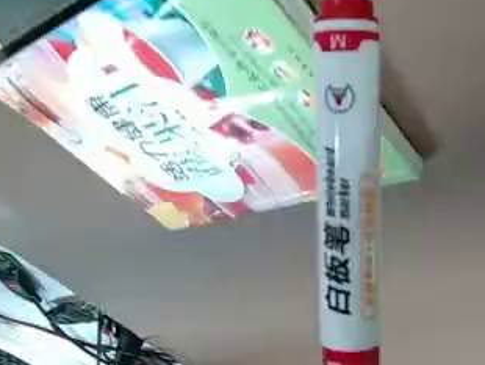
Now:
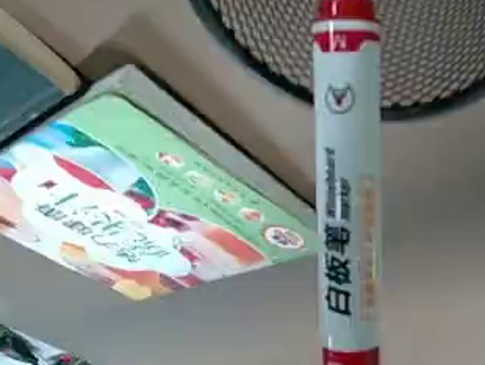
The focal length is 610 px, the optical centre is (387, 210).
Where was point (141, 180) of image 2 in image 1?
[216, 70]
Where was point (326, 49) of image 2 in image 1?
moved
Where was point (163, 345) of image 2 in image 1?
[183, 293]
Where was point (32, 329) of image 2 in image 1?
[43, 261]
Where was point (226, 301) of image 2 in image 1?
[267, 243]
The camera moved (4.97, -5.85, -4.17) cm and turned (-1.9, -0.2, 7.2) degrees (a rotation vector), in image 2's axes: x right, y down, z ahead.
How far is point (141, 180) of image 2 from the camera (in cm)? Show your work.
In image 1: (216, 70)
Lens distortion: small
With the camera's turn undone = (216, 70) rotated by (1.9, 0.2, -7.2) degrees = (199, 71)
Shift in y = 71 - 180 = -109 px
Pixels from centre = 71 - 210 = -139 px
Depth = (focal length × move down - pixels from centre × move ahead) / shift = (610 × (-5.85) - (-139) × (-4.17)) / (-109) = (-3568.5 - 579.63) / (-109) = -4148.13 / (-109) = 38.1 cm
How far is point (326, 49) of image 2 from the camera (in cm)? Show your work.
In image 1: it moved, so can't triangulate
Depth by eye ≈ 12.0 cm
